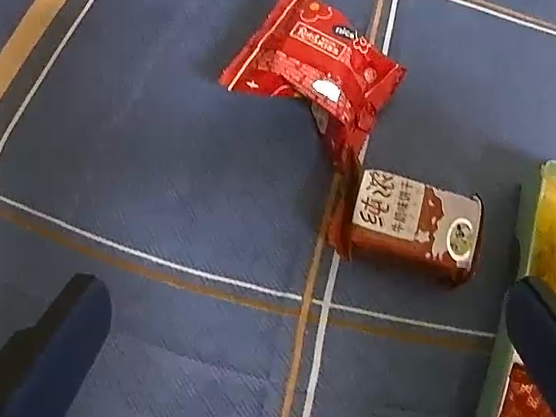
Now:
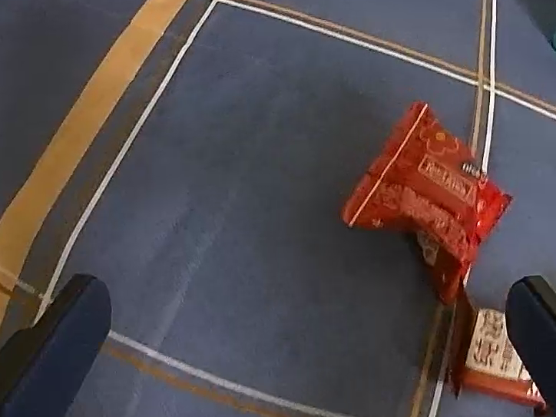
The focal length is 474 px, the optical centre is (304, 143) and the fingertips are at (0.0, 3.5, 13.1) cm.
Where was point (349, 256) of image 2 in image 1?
[248, 131]
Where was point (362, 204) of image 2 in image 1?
[240, 71]
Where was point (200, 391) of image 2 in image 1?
[104, 257]
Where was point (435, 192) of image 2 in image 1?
[308, 54]
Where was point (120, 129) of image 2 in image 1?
[49, 44]
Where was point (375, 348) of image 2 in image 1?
[269, 213]
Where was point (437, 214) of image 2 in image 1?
[308, 72]
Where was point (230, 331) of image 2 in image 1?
[134, 202]
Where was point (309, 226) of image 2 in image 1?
[209, 106]
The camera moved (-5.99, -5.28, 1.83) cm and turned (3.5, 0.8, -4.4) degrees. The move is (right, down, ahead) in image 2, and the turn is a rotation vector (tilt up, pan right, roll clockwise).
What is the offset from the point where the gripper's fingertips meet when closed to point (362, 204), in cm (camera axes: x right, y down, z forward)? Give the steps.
Match in image 1: (240, 71)
Lens distortion: small
With the camera's turn undone = (240, 71) rotated by (-3.5, -0.8, 4.4) degrees = (238, 95)
Shift in x = 238 - 362 = -124 px
Pixels from centre = 238 - 304 = -66 px
Depth = (focal length * move right - pixels from centre * move ahead) / shift = (474 * (-5.99) - (-66) * 1.83) / (-124) = (-2839.26 - (-120.78)) / (-124) = -2718.48 / (-124) = 21.9 cm
Right of the camera = (x - centre x) * depth / focal length = (362 - 304) * 21.9 / 474 = 2.7 cm
Down from the camera = (y - centre y) * depth / focal length = (204 - 143) * 21.9 / 474 = 2.8 cm
Offset = (right, down, depth) - fingertips = (2.7, 2.8, 21.9) - (0.0, 3.5, 13.1) = (2.7, -0.7, 8.8) cm
Is that point where the fingertips would close? no
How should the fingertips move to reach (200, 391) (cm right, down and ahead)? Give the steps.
Match in image 1: (104, 257)
Lens distortion: too large to triangulate
Depth ≈ 19.6 cm
Right of the camera ≈ -4.9 cm
Down from the camera ≈ 11.6 cm
Offset = (right, down, depth) - fingertips = (-4.9, 11.6, 19.6) - (0.0, 3.5, 13.1) = (-4.9, 8.1, 6.5) cm
Is that point where the fingertips would close? no
